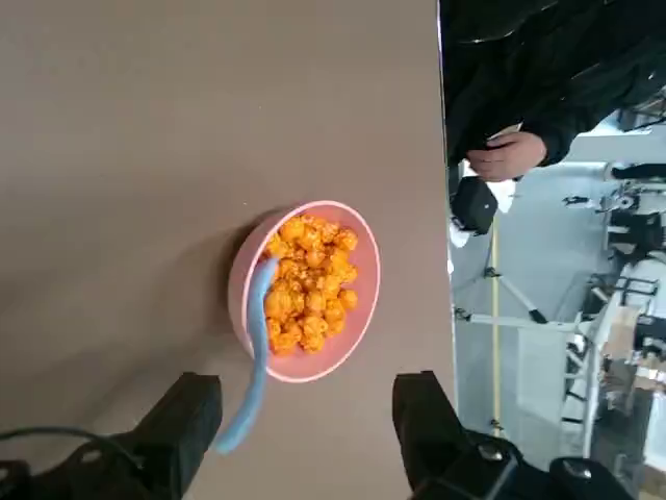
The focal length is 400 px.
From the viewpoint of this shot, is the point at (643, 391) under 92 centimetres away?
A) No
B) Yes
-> A
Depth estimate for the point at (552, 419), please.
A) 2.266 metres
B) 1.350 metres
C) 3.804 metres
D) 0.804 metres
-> A
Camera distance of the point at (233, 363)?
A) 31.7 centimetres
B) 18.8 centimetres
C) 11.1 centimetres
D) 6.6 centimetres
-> A
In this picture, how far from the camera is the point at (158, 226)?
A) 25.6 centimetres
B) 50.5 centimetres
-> A
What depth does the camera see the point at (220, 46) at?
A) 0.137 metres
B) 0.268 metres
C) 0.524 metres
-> B
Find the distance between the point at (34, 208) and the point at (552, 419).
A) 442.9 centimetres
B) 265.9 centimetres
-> B
